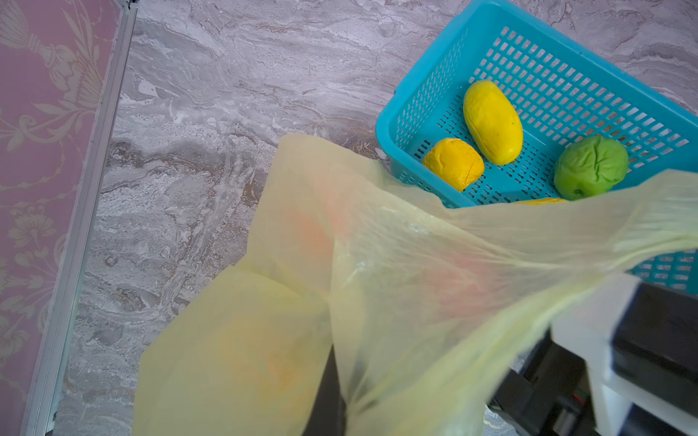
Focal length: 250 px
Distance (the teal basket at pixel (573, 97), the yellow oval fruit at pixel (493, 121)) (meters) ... 0.11
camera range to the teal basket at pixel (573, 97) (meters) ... 0.32
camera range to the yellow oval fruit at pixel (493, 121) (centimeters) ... 32
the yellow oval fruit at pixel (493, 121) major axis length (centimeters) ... 12
